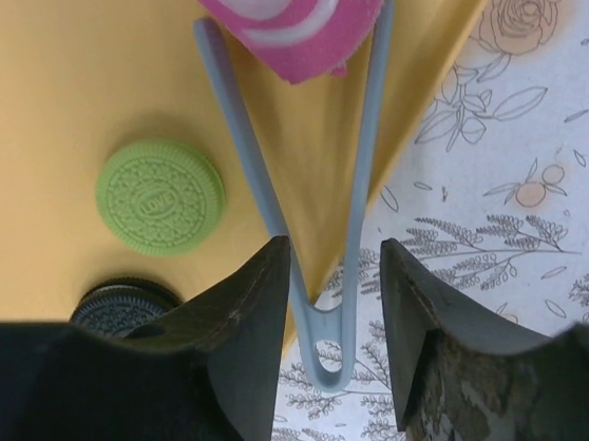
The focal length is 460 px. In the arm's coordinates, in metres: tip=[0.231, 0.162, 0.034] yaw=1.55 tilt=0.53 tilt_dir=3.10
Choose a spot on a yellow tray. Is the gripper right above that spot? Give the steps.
Yellow tray: pixel (44, 71)
Going straight down, the gripper lands at: (334, 216)
Gap right in the image: about -0.098 m
Gap up in the image: about 0.056 m
Image right, in the arm's axes = (cos(yaw), sin(yaw)) = (cos(1.55), sin(1.55)) = (0.021, 1.000)
Image up, in the arm's axes = (-sin(yaw), cos(yaw)) = (-1.000, 0.021)
Move = gap right * image right + gap up * image up = -0.098 * (0.021, 1.000) + 0.056 * (-1.000, 0.021) = (-0.058, -0.097) m
Target = tip + move = (0.231, 0.162) + (-0.058, -0.097) = (0.173, 0.065) m
Distance to move = sqrt((-0.058)^2 + (-0.097)^2) = 0.113 m
Lined up (within 0.02 m)? 0.113 >= 0.02, so no
